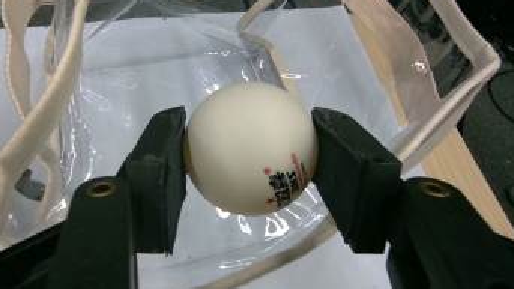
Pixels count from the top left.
I'm wondering whether the ping-pong ball is less wide than 0.7 inches. Nope.
